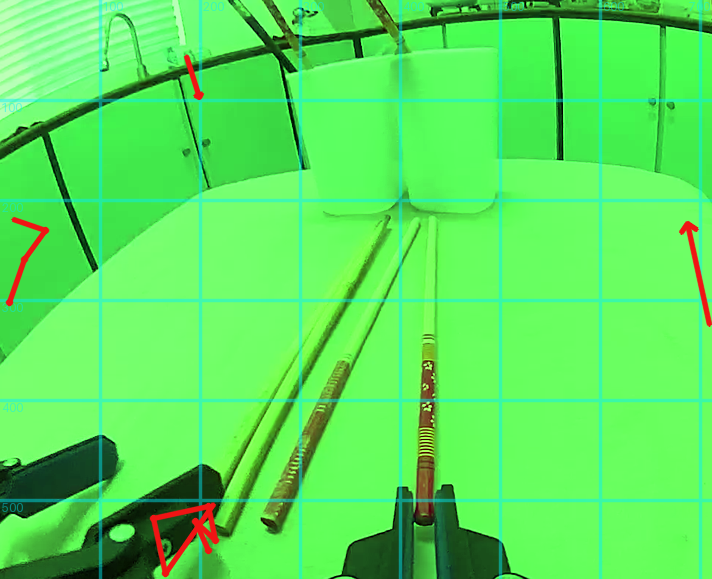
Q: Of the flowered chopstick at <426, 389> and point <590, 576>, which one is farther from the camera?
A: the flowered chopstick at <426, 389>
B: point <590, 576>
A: A
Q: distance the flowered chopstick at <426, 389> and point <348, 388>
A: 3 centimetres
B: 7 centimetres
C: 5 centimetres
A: A
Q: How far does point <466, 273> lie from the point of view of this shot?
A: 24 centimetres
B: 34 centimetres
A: A
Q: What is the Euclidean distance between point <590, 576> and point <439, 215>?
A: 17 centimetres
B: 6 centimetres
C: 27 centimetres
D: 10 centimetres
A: C
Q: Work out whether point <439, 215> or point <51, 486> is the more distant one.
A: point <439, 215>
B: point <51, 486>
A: A
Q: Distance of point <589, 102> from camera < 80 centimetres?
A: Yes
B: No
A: B
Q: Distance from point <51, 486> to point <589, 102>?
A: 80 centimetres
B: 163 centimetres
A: B
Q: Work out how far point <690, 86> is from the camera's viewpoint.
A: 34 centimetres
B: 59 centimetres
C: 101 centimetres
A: C
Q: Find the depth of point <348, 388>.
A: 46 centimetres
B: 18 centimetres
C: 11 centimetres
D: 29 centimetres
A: B
